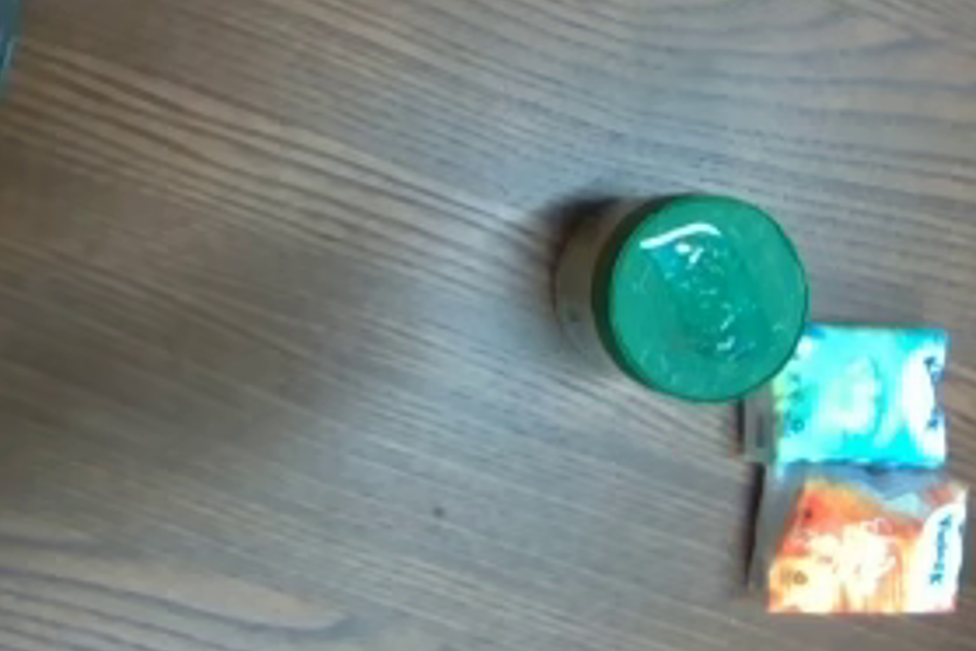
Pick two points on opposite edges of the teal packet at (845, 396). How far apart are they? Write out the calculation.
Actual size ≈ 4.9 cm
Edges: (844, 458), (848, 325)
Apparent size = √((848 − 844)² + (458 − 325)²) = 133 px
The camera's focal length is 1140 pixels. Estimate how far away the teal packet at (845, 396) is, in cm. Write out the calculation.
Distance from the camera = focal length × actual size / apparent size = 1140 × 4.9 / 133 = 42.0 cm
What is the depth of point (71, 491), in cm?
40.3
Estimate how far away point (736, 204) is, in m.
0.36
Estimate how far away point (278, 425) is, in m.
0.41
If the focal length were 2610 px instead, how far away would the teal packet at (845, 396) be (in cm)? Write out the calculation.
Distance from the camera = focal length × actual size / apparent size = 2610 × 4.9 / 133 = 96.2 cm
